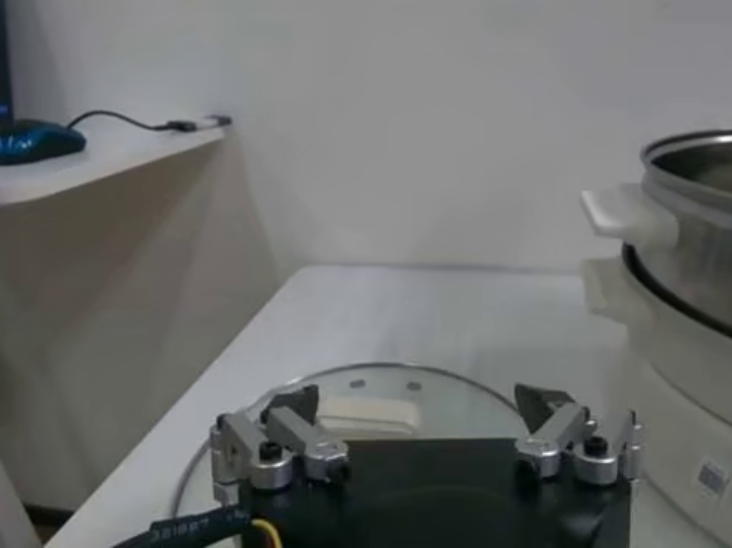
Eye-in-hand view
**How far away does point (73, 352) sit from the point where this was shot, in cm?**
Around 96.2 cm.

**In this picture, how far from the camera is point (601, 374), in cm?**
Around 45.4 cm.

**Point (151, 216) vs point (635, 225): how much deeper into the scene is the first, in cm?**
Around 51.5 cm.

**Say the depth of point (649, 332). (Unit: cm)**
Around 30.7 cm.

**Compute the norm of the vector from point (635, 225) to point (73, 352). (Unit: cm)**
Around 100.7 cm.

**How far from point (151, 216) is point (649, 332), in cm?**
Around 72.8 cm.

